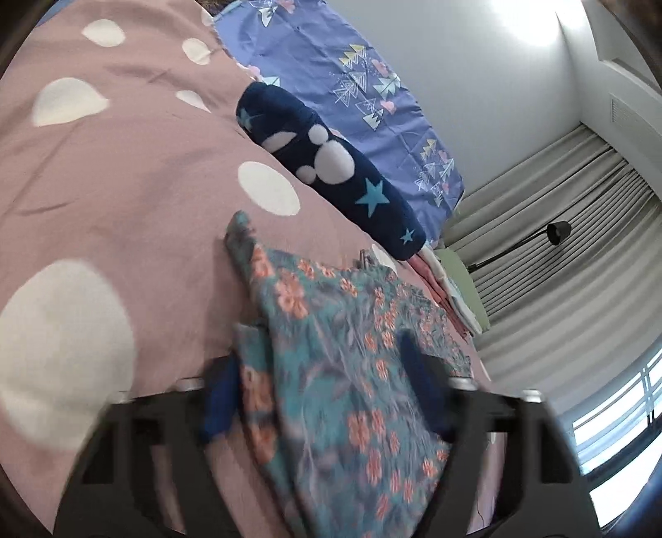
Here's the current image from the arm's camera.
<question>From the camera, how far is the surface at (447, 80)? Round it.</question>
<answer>0.95 m</answer>
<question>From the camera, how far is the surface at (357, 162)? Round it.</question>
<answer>0.35 m</answer>
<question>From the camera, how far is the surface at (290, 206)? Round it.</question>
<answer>0.22 m</answer>
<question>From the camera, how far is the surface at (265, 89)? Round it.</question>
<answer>0.26 m</answer>
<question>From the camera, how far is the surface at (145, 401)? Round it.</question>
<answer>0.06 m</answer>
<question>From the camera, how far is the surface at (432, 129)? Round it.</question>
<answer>1.05 m</answer>
